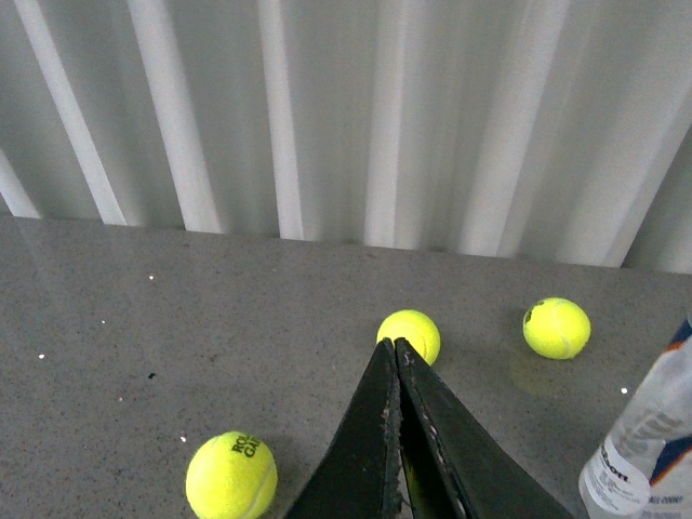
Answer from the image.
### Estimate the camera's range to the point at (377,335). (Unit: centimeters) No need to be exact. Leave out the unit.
52

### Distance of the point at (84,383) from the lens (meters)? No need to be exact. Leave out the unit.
0.44

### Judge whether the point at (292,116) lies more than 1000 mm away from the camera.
no

